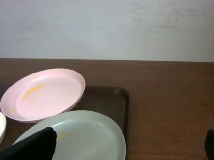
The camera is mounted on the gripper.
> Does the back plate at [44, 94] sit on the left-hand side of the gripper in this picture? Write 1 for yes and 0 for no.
1
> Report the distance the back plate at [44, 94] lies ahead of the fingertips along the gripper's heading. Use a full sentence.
The approach-axis offset between the TCP and the back plate at [44, 94] is 27.6 centimeters.
